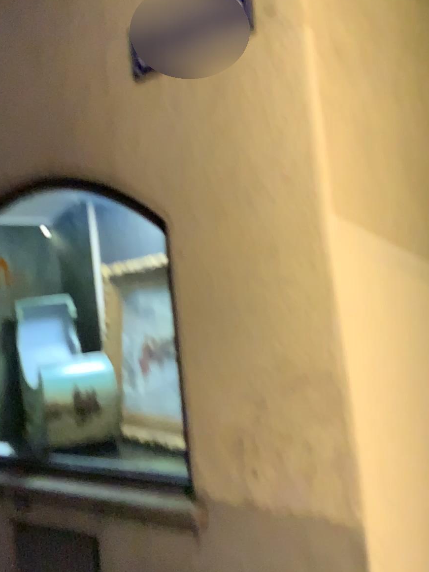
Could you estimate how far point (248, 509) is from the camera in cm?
291

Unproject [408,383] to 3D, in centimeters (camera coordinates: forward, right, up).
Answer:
(326, 79, -39)

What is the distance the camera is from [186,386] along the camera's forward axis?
3074mm

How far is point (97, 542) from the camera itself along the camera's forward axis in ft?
11.6

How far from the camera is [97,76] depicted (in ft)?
10.9

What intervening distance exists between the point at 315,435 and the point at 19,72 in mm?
2264

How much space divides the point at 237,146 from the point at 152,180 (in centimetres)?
45

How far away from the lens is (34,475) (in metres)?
3.81

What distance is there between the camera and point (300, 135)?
2.62 m

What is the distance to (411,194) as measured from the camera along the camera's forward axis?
366cm

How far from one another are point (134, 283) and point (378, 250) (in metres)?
1.73

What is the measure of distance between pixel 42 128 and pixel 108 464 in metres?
1.59

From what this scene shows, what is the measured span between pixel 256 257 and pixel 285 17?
845mm

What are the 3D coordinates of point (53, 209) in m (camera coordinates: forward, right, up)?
(3.86, -0.81, 0.38)

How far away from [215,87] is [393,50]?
1.19 m

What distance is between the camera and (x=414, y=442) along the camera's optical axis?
10.6ft

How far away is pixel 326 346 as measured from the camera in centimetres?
263

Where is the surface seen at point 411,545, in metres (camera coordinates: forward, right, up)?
(3.22, 0.78, -1.03)
